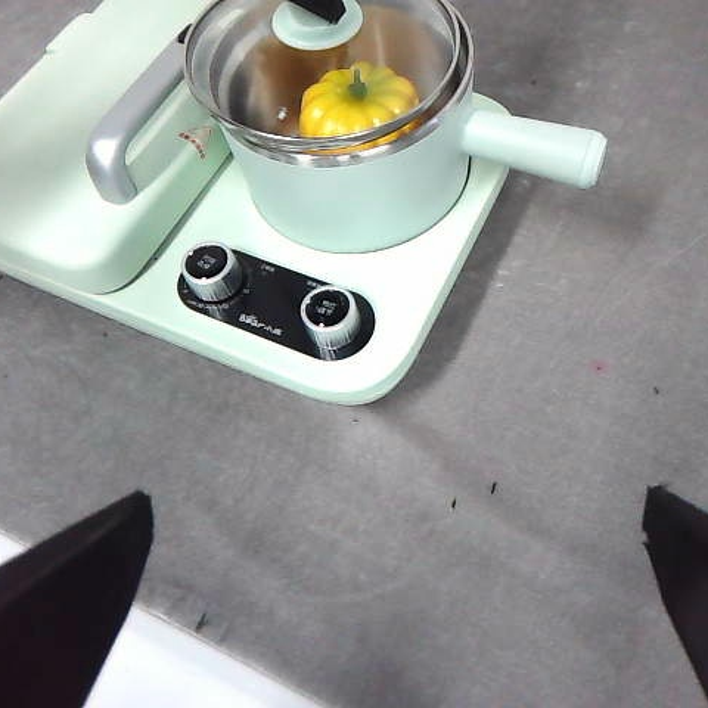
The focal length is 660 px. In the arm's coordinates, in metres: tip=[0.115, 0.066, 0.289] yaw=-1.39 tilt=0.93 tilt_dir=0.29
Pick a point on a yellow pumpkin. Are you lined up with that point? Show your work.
Yellow pumpkin: at (353, 99)
Where the gripper would land if lowered vertically: (470, 676)
Offset right in the image ≈ -0.052 m
Offset up in the image ≈ 0.316 m
Image right, in the arm's axes = (cos(yaw), sin(yaw)) = (cos(-1.39), sin(-1.39)) = (0.180, -0.984)
Image up, in the arm's axes = (-sin(yaw), cos(yaw)) = (0.984, 0.180)
Move = offset right × image right + offset up × image up = -0.052 × (0.180, -0.984) + 0.316 × (0.984, 0.180) = (0.302, 0.108) m
New position = tip + move = (0.115, 0.066) + (0.302, 0.108) = (0.417, 0.174) m
Distance to move = √(0.302² + 0.108²) = 0.321 m
Lined up (within 0.02 m)? 0.321 ≥ 0.02, so no
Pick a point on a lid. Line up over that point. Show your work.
Lid: at (298, 80)
Where the gripper would land if lowered vertically: (470, 676)
Offset right in the image ≈ -0.092 m
Offset up in the image ≈ 0.349 m
Image right, in the arm's axes = (cos(yaw), sin(yaw)) = (cos(-1.39), sin(-1.39)) = (0.180, -0.984)
Image up, in the arm's axes = (-sin(yaw), cos(yaw)) = (0.984, 0.180)
Move = offset right × image right + offset up × image up = -0.092 × (0.180, -0.984) + 0.349 × (0.984, 0.180) = (0.327, 0.153) m
New position = tip + move = (0.115, 0.066) + (0.327, 0.153) = (0.442, 0.219) m
Distance to move = √(0.327² + 0.153²) = 0.361 m
Lined up to begin with (within 0.02 m)? 0.361 ≥ 0.02, so no
